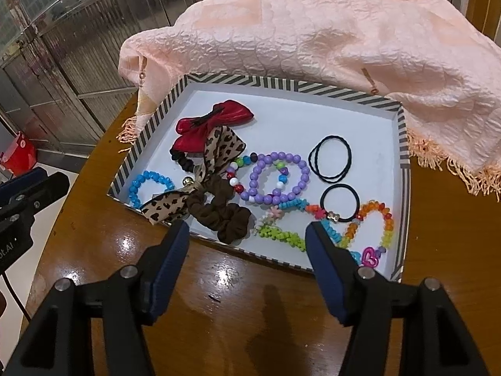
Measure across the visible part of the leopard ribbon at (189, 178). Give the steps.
True span ≈ 12.7 cm
Opposite edges: (149, 220), (234, 133)
Apparent span = sqrt((234 - 149)^2 + (220 - 133)^2) = 122 px
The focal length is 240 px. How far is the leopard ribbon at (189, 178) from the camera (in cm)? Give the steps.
Distance from the camera = focal length * true span / apparent span = 240 * 12.7 / 122 = 25.0 cm
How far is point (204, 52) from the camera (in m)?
0.315
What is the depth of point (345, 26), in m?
0.280
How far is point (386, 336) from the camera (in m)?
0.044
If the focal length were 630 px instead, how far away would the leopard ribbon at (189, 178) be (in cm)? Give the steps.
Distance from the camera = focal length * true span / apparent span = 630 * 12.7 / 122 = 65.6 cm
